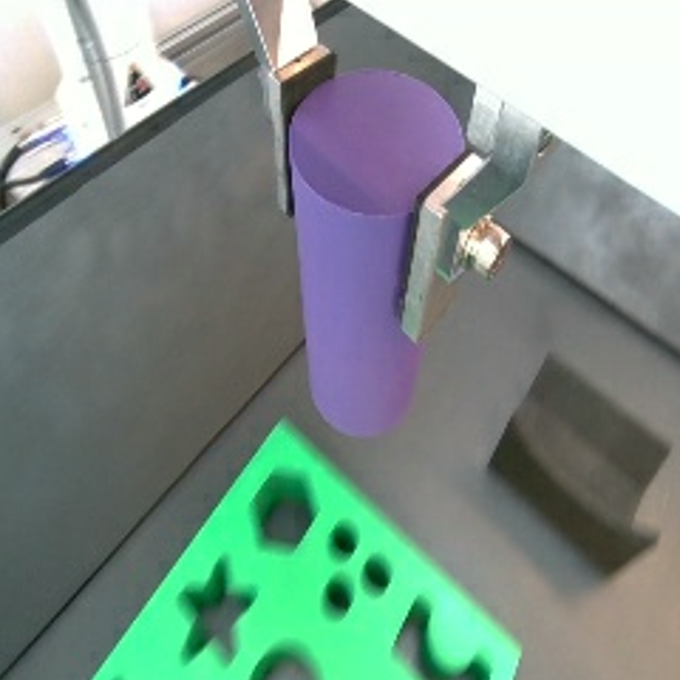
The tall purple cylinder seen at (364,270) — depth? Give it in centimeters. 13.1
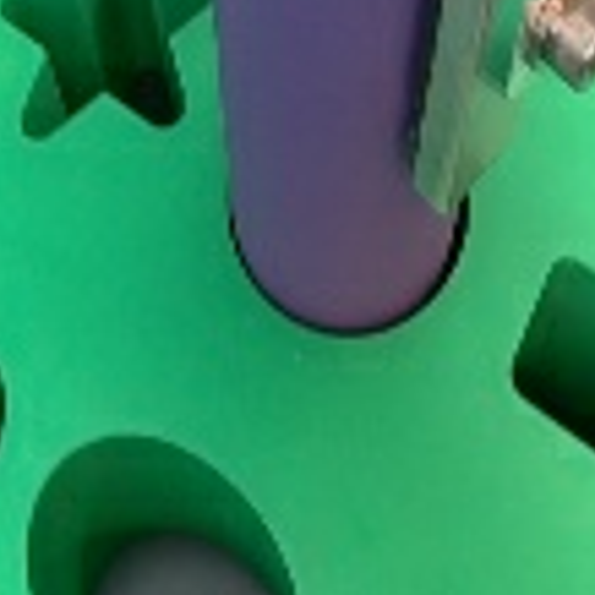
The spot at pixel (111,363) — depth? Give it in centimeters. 17.4
